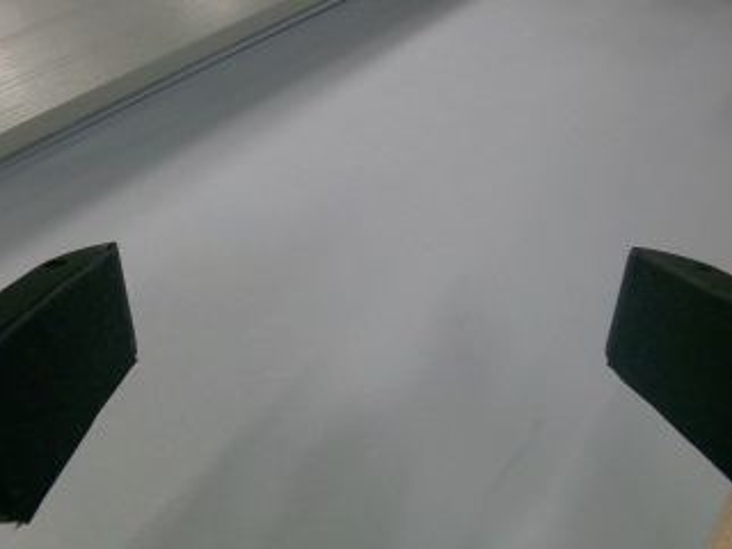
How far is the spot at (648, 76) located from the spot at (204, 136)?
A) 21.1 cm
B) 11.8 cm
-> A) 21.1 cm
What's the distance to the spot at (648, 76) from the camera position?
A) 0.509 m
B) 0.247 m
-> B) 0.247 m
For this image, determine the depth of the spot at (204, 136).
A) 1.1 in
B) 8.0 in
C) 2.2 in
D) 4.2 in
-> B) 8.0 in
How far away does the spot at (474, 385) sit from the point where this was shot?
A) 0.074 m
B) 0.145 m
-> B) 0.145 m
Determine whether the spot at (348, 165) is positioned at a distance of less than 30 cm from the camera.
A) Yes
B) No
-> A) Yes
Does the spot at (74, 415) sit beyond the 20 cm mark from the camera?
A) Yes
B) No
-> B) No
